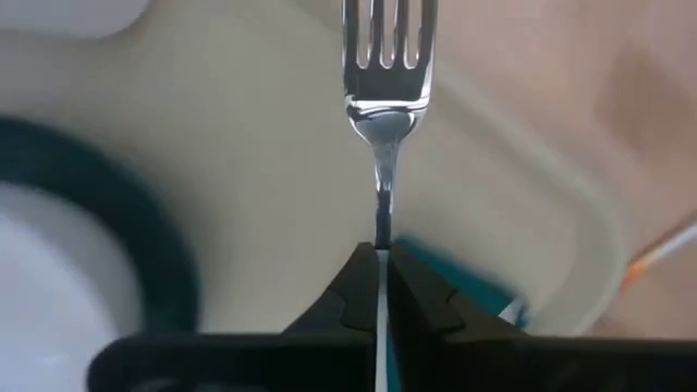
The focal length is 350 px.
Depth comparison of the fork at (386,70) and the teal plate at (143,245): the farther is the teal plate.
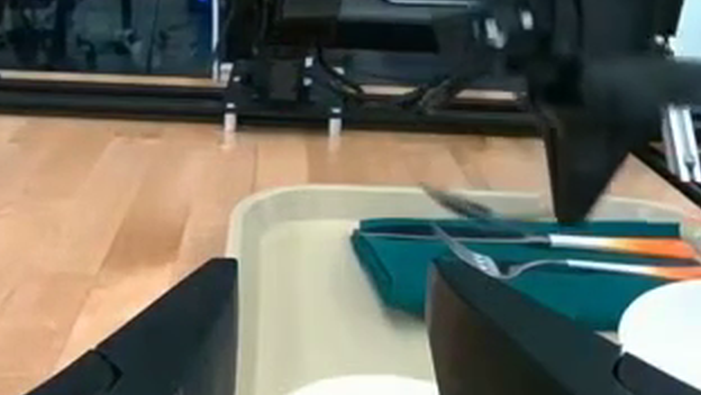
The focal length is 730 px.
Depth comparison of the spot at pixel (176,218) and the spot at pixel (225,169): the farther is the spot at pixel (225,169).
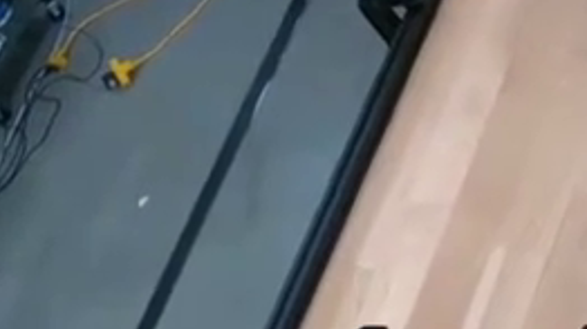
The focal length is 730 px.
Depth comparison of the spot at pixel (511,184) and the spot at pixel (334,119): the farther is the spot at pixel (334,119).
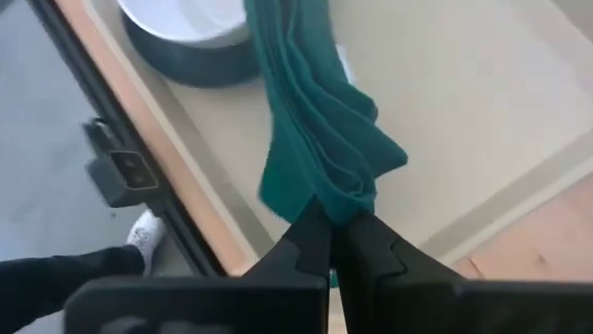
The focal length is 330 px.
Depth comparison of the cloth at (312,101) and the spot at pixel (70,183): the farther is the spot at pixel (70,183).
